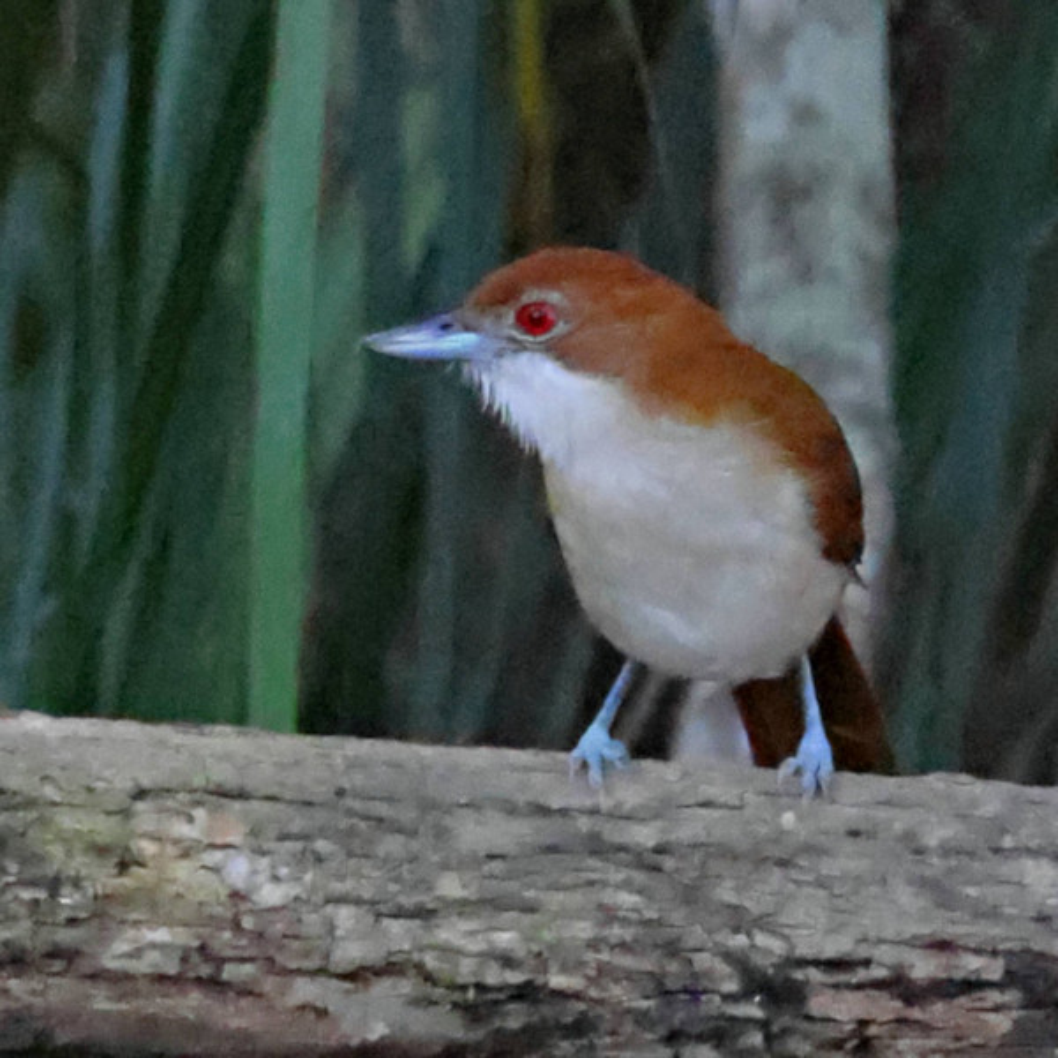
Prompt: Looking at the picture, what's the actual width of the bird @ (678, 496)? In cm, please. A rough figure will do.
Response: 6 centimeters

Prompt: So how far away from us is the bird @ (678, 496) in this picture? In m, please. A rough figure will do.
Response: Estimated at 0.44 meters.

